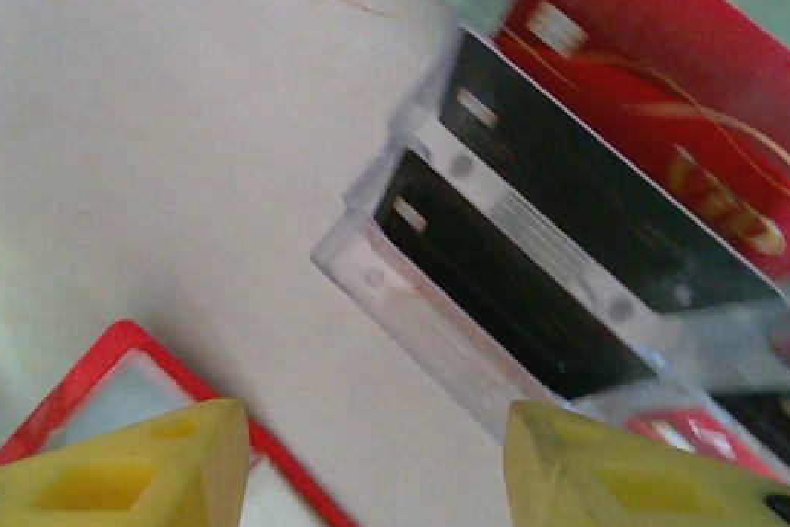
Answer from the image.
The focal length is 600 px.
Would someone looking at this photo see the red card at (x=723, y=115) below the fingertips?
no

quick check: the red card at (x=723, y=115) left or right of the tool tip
right

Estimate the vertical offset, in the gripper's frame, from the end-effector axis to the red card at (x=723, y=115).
1.4 inches up

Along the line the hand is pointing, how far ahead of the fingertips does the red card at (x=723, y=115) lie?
~1.9 inches

